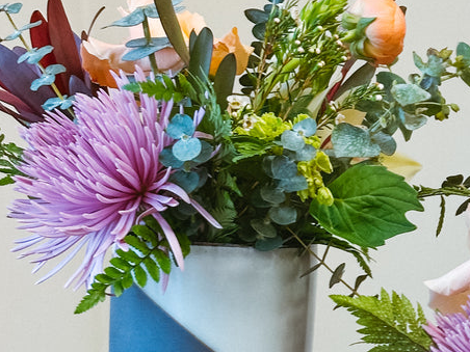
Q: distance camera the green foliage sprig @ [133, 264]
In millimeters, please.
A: Seen from the camera, the green foliage sprig @ [133, 264] lies at a depth of 933 mm.
